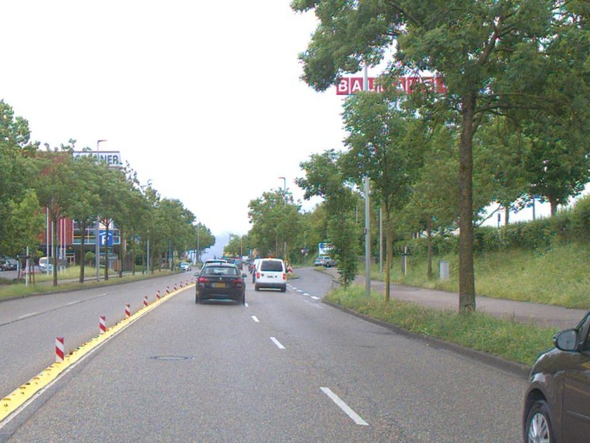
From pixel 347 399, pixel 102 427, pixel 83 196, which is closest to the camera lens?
pixel 102 427

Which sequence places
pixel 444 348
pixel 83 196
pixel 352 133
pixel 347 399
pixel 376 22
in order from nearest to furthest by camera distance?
pixel 347 399, pixel 444 348, pixel 376 22, pixel 352 133, pixel 83 196

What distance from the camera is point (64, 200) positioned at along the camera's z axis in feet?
199

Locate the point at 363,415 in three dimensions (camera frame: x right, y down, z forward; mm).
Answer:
(701, 1907, 10616)

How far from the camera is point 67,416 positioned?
32.4ft

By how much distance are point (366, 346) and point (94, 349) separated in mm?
5233

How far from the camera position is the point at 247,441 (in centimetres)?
877

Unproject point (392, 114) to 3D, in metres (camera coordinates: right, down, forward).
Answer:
(2.93, -3.07, 31.43)

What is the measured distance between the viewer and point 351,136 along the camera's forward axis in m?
32.5

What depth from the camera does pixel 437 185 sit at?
178ft

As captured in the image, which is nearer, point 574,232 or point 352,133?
point 352,133

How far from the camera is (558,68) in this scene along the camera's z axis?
23185mm

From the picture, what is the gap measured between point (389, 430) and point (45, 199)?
5262 cm

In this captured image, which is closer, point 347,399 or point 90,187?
point 347,399

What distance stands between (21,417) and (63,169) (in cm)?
5250

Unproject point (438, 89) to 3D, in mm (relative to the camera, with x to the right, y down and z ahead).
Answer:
(3548, -3134, 26120)

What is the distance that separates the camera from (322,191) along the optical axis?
141ft

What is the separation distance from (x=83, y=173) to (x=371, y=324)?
37037mm

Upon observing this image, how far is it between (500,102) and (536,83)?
96 cm

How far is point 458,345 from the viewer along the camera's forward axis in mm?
19699

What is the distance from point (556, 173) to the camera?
175ft

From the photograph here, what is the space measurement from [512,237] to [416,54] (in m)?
37.6

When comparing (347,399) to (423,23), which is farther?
(423,23)
